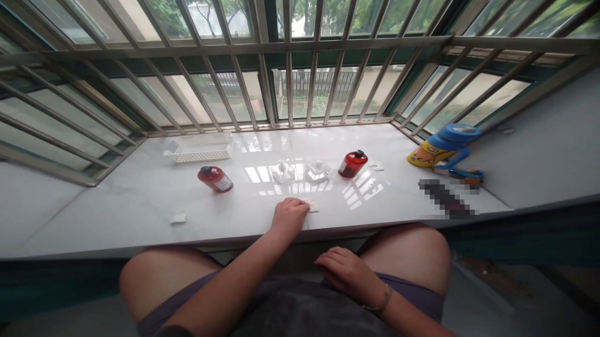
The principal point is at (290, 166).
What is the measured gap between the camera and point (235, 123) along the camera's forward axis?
2.524 feet

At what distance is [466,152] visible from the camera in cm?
46.7

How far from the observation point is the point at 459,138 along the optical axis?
18.04 inches

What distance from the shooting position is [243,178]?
178.5 centimetres

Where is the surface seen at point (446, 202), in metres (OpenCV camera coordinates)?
(0.498, 0.153, 0.461)

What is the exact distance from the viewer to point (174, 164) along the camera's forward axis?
0.653 metres

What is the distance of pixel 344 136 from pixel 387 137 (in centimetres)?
22.7

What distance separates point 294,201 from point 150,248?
1.624ft

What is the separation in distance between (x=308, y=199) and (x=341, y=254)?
0.669 ft

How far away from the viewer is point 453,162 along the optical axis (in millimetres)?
505

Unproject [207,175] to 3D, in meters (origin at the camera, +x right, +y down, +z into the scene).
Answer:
(-0.254, 0.035, 0.441)

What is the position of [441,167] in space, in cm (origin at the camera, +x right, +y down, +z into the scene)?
(57.2, 0.7, 54.6)

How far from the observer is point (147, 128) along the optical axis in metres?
0.773

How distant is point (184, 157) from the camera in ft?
2.011

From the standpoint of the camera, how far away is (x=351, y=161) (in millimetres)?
493
